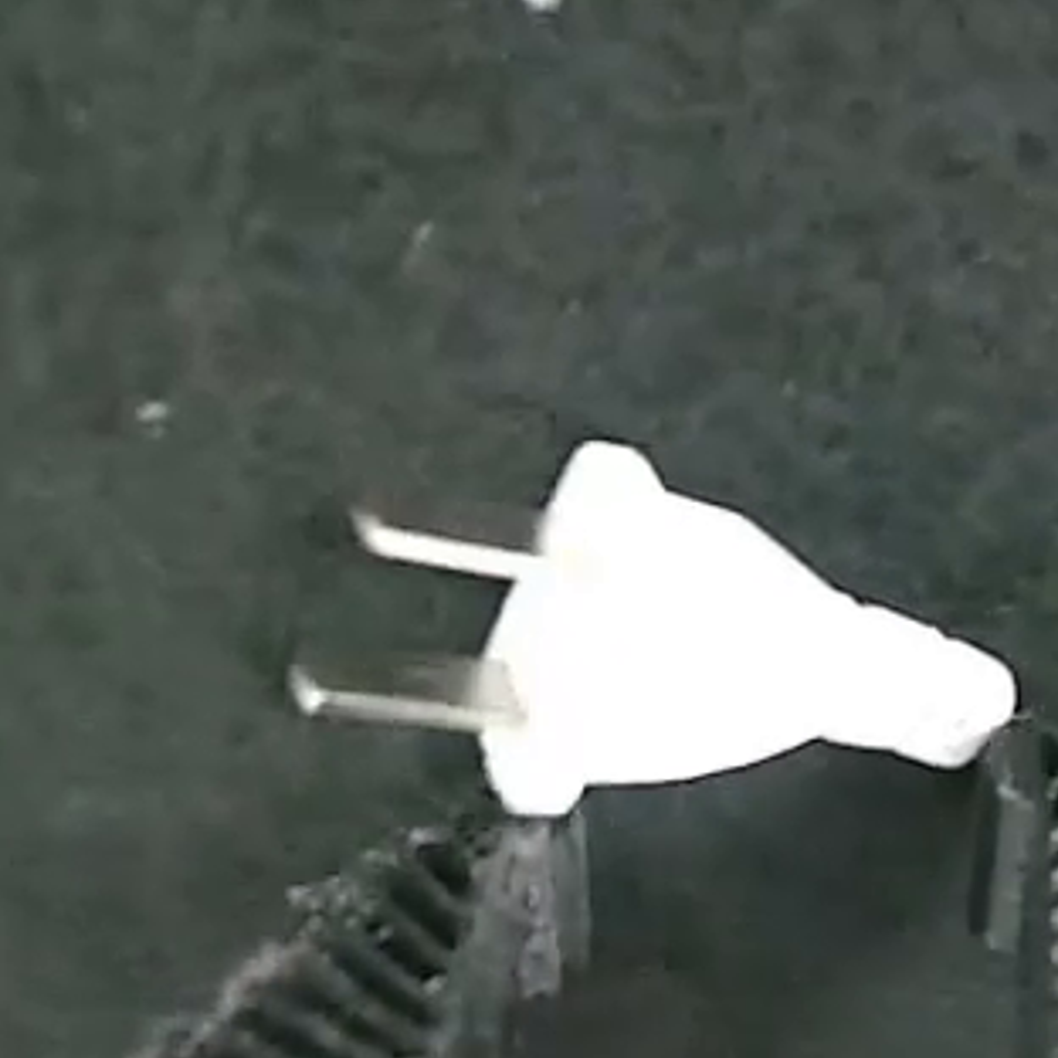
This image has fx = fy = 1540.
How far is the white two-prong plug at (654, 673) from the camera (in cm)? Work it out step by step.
Real size: about 2.3 cm
Endpoints: (598, 789), (734, 512)
Apparent size = sqrt((734 - 598)^2 + (789 - 512)^2) = 309 px
Depth = focal length * real size / apparent size = 1540 * 2.3 / 309 = 11.5 cm
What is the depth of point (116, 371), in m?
0.099
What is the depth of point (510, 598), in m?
0.108
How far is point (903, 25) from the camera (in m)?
0.093
